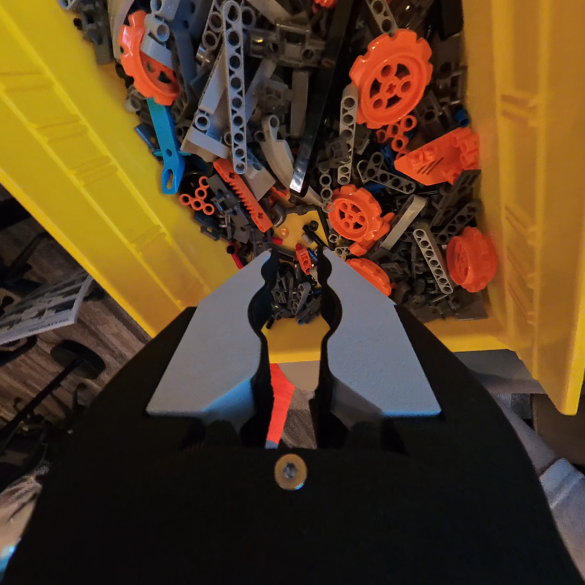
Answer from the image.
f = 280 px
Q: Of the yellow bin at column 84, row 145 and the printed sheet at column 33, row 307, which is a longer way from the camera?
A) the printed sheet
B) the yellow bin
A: A
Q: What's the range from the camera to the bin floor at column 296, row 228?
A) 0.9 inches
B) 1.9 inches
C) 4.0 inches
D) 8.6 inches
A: D
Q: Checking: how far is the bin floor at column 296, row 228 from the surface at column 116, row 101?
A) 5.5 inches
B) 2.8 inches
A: A
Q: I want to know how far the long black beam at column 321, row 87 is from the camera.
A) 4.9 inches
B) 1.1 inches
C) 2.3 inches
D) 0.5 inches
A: A
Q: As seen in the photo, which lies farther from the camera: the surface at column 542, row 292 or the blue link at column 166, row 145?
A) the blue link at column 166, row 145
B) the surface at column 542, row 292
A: A
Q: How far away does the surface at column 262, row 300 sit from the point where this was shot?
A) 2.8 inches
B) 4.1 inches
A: B
